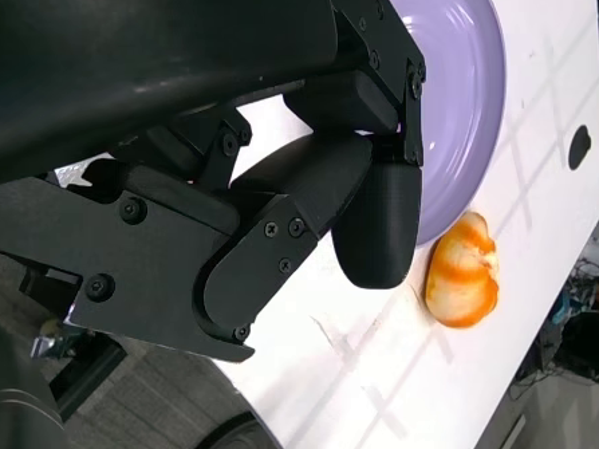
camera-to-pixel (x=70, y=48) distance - 6 centimeters
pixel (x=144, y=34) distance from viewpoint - 6 centimeters
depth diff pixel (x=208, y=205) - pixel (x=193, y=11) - 3 centimeters
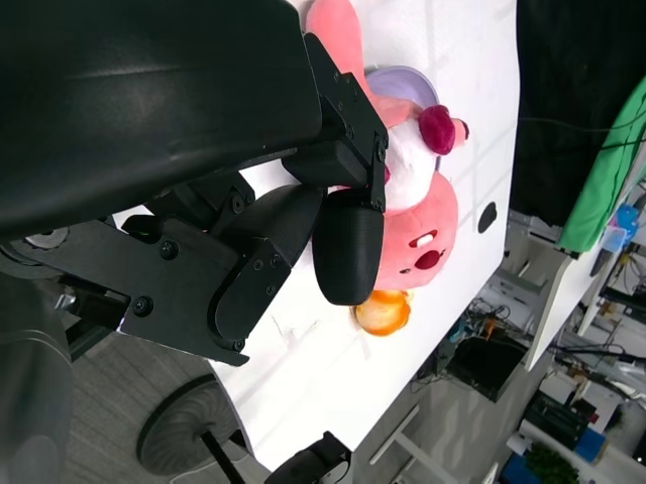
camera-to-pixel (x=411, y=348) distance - 71 centimeters
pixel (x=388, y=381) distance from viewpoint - 69 centimeters
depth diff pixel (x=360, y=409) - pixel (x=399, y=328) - 14 centimeters
